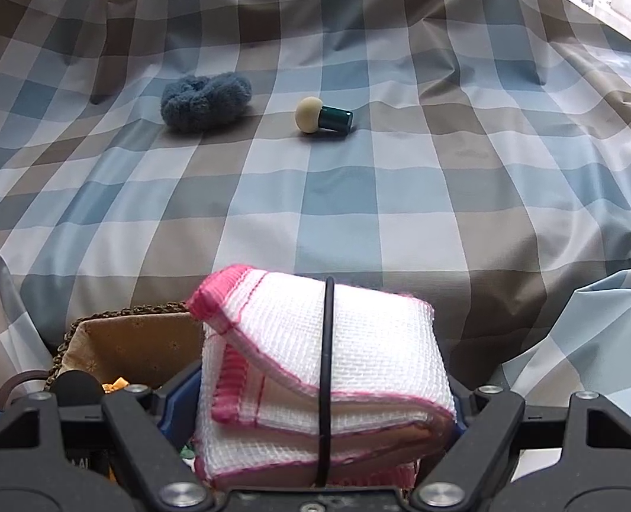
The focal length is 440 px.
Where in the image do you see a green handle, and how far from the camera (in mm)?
(324, 116), 434 mm

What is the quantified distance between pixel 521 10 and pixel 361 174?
1.401ft

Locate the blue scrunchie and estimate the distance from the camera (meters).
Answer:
(206,99), 0.463 meters

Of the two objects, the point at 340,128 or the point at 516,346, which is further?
the point at 340,128

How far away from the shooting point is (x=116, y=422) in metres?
0.08

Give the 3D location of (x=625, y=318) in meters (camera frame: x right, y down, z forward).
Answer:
(0.172, 0.034, 0.201)

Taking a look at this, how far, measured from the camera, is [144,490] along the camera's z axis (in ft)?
0.20

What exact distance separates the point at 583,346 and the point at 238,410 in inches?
7.89

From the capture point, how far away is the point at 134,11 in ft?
1.90

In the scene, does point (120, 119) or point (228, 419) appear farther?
point (120, 119)

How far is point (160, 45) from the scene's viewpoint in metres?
0.62

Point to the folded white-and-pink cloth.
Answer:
[363,343]

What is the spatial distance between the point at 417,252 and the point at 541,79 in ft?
1.30

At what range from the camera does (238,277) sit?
13.0 centimetres

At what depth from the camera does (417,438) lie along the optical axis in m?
0.10

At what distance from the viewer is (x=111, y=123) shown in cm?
53.2

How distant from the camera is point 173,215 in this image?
376 mm

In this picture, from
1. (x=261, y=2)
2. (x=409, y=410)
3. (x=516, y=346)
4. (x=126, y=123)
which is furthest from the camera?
(x=261, y=2)

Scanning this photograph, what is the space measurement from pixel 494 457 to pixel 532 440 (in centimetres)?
2.9

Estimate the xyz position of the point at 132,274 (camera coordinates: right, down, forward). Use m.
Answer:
(-0.146, 0.014, 0.333)
